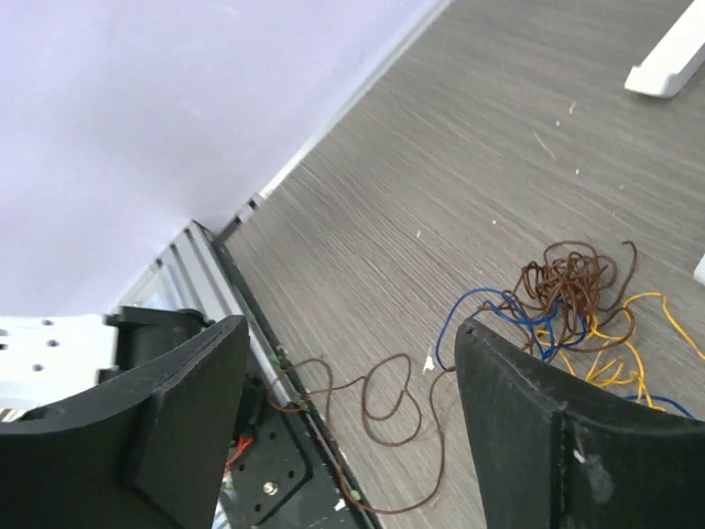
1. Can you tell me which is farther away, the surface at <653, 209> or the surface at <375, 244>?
The surface at <375, 244>.
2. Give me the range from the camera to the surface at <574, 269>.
324mm.
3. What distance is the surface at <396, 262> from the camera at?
430mm.
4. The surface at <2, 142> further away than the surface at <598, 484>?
Yep.
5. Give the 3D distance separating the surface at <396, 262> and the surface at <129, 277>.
421mm.
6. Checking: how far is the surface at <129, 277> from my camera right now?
664mm.
